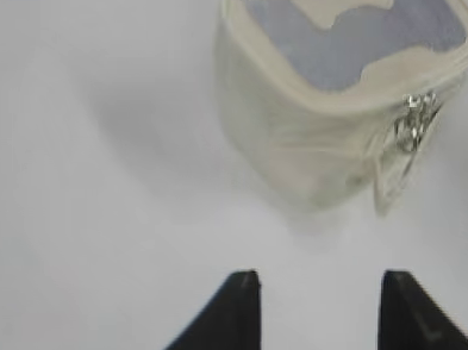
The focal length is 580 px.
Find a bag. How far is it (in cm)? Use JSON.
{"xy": [343, 87], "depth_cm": 42.1}
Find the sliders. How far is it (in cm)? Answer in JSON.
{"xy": [415, 124], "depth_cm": 46.6}
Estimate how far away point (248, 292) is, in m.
0.10
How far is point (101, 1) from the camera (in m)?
0.65
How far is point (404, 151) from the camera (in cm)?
49.1
